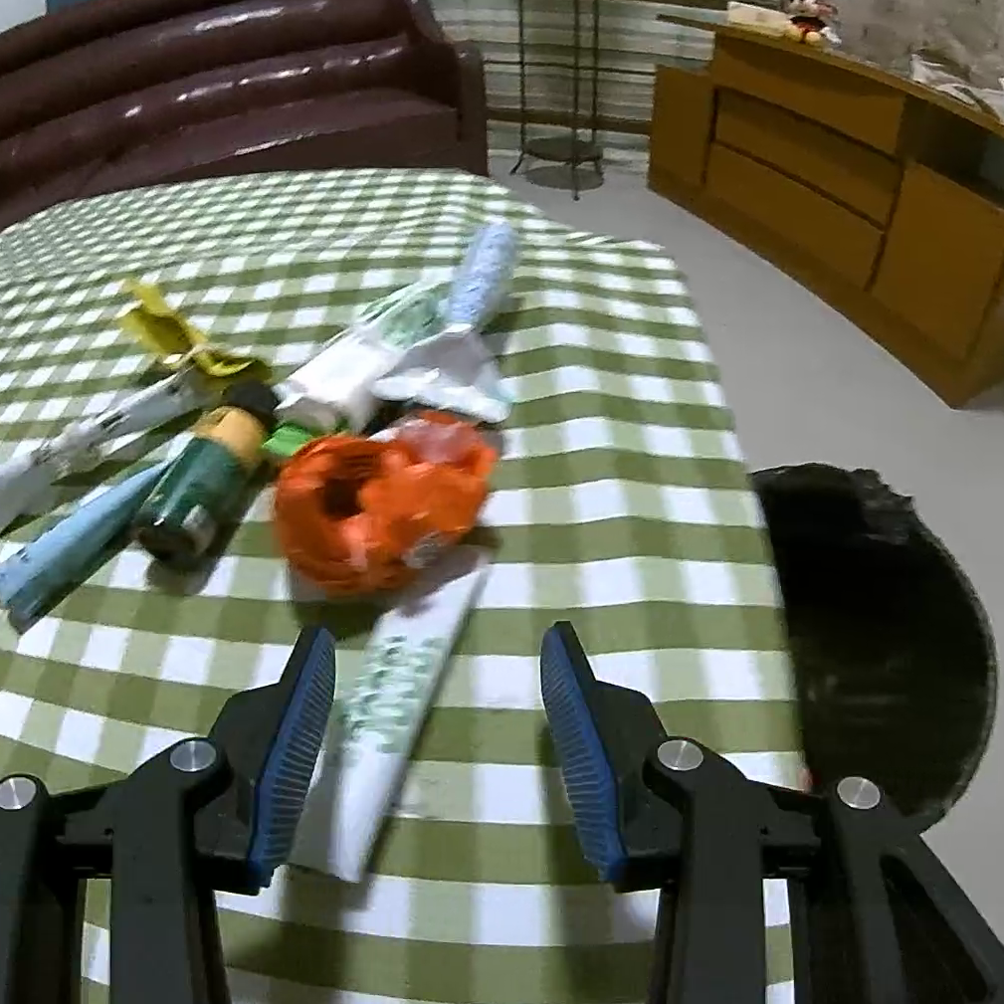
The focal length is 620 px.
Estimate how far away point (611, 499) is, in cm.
17.1
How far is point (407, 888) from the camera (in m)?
0.108
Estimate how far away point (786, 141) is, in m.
1.254
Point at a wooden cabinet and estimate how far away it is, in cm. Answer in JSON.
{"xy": [858, 185], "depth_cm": 110.1}
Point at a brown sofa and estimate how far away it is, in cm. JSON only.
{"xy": [211, 76], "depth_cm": 169.2}
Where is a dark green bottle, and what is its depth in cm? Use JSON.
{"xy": [201, 484], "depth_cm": 16.6}
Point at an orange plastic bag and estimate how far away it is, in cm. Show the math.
Position in the image: (380, 503)
Edge pixels: (276, 538), (489, 480)
Span in the image = √((489 - 276)² + (538 - 480)²) = 221 px
Actual span ≈ 5.4 cm
Depth = focal length × actual span / span in the image = 620 × 5.4 / 221 = 15.1 cm
